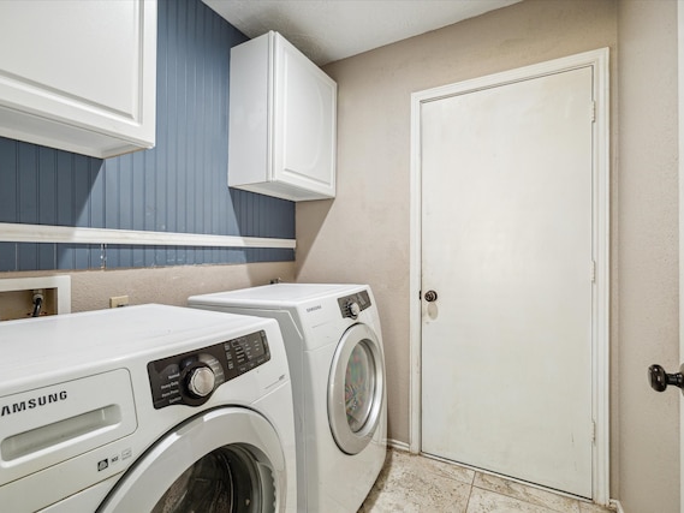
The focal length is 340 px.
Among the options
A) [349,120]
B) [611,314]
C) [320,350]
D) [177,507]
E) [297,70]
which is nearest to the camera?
[177,507]

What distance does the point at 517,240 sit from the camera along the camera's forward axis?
1747mm

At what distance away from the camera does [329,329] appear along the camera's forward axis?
4.50ft

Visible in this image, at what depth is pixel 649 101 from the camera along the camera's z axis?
1177mm

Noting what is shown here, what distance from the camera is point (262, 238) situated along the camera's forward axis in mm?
2130

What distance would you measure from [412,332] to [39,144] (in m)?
1.88

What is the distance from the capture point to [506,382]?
5.86ft

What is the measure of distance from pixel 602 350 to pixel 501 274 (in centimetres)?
55

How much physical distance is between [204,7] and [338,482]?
230 cm

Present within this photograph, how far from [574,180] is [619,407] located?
106 cm

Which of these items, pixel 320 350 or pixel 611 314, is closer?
pixel 320 350

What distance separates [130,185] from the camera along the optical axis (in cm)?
143

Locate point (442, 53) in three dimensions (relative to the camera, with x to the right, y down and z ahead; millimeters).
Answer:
(582, -1168, 1951)

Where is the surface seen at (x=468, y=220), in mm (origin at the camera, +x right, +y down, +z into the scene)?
(699, -200, 1875)

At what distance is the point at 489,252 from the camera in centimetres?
182

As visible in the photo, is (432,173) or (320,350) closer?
(320,350)

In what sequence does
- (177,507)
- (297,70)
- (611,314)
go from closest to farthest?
(177,507), (611,314), (297,70)

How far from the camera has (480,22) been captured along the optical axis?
1845 millimetres

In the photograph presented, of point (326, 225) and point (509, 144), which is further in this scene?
point (326, 225)

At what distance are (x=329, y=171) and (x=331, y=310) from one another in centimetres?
110

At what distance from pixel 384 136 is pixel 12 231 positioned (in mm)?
1794

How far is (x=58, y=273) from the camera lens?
123 cm

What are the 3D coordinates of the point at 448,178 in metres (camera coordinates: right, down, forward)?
(0.61, -0.44, 1.93)
